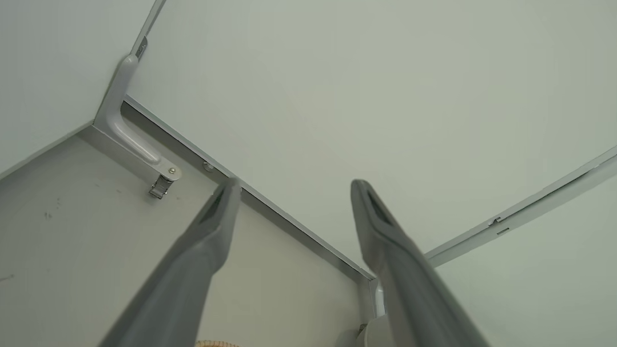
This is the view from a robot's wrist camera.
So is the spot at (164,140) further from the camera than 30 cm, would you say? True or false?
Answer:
true
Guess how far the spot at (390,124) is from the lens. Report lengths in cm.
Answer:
I'd estimate 62.0 cm.
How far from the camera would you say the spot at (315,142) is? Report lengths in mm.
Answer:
That's 650 mm.
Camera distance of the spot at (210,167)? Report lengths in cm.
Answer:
75.8 cm from the camera.
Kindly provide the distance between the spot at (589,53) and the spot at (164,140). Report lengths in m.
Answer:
0.908 m
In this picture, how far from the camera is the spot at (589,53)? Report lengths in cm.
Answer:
About 51.8 cm.
